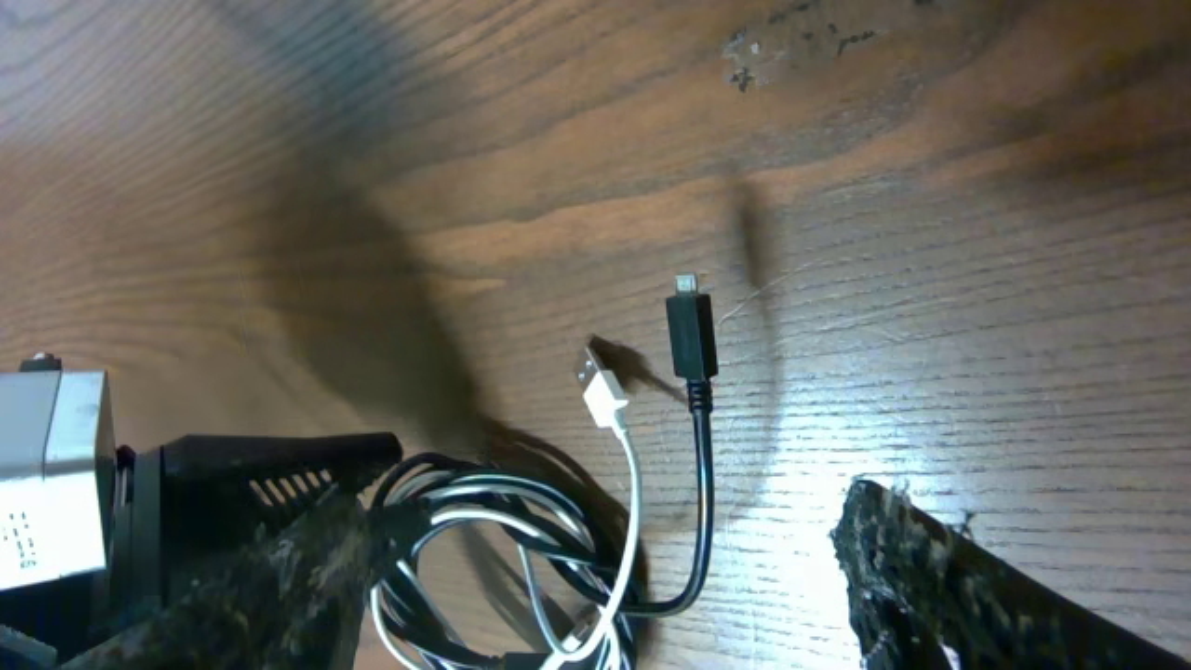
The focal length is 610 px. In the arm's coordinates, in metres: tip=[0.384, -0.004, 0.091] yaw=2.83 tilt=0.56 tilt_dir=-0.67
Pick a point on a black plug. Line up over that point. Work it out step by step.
Black plug: at (689, 335)
Where the gripper would land: (763, 380)
Error right in the picture: about -0.009 m
Error up in the picture: about 0.021 m
Picture right, in the arm's axes = (cos(yaw), sin(yaw)) = (cos(2.83), sin(2.83)) = (-0.952, 0.307)
Picture up, in the arm's axes = (-sin(yaw), cos(yaw)) = (-0.307, -0.952)
Move = error right * picture right + error up * picture up = -0.009 * (-0.952, 0.307) + 0.021 * (-0.307, -0.952) = (0.002, -0.023) m
Target = tip + move = (0.384, -0.004) + (0.002, -0.023) = (0.386, -0.027) m
Length of the move = sqrt(0.002^2 + (-0.023)^2) = 0.023 m
Lined up already (within 0.02 m)? 0.023 >= 0.02, so no
